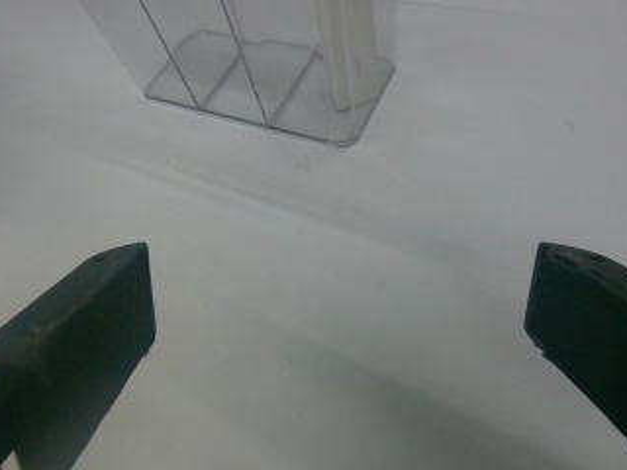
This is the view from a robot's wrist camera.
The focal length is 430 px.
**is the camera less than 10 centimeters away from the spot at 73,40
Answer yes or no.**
no

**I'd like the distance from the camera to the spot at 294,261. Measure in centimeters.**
16.6

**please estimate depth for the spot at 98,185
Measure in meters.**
0.205

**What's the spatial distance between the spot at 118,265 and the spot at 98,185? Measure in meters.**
0.146

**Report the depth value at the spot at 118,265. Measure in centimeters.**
7.9

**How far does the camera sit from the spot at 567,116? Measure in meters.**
0.177

